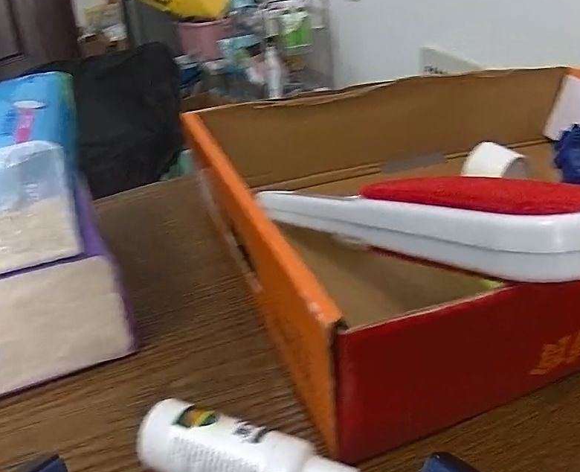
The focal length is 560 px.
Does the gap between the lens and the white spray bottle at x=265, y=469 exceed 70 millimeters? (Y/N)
Y.
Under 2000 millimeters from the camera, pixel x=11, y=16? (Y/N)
N.
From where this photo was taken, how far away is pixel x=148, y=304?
298 millimeters.
